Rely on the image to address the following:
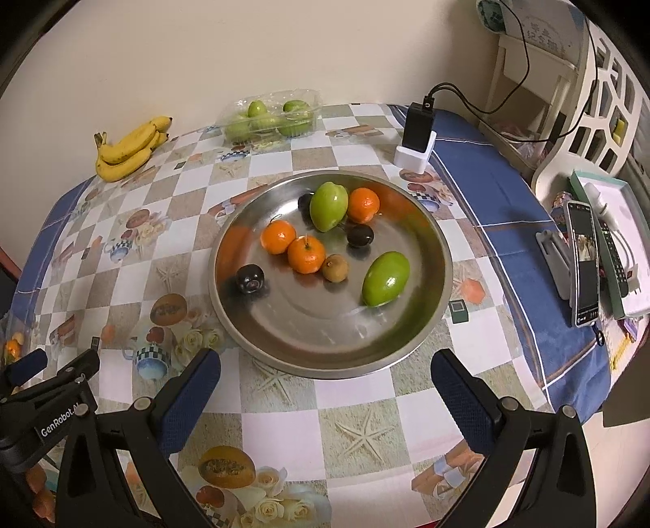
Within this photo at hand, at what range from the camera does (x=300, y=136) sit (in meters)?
0.391

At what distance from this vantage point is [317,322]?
0.753 ft

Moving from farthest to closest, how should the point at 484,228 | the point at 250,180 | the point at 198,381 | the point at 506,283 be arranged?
the point at 250,180
the point at 484,228
the point at 506,283
the point at 198,381

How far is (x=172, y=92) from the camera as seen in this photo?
36.8 cm

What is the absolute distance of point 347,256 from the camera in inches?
10.40

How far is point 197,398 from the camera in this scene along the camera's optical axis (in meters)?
0.080

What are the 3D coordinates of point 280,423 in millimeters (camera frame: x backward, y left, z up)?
(-183, 37, -122)

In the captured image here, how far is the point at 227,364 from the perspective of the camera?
211 millimetres

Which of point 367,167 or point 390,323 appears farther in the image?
point 367,167

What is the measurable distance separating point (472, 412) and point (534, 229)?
0.374 m

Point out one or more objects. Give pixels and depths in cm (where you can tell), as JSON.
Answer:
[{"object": "clear tray", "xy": [271, 118]}, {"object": "counter", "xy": [358, 410], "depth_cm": 18.7}, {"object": "metal bowl", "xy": [430, 252], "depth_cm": 24.2}]

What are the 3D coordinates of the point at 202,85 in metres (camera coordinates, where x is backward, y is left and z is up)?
(-0.379, 0.270, 0.431)

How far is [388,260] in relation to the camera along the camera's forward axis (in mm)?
220

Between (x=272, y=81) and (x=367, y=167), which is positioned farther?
(x=272, y=81)

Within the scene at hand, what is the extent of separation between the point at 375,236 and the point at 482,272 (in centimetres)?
13.4

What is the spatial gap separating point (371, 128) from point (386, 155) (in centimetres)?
9.8

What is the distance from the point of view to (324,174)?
0.941 feet

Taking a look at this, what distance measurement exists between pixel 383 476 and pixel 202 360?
0.560 ft
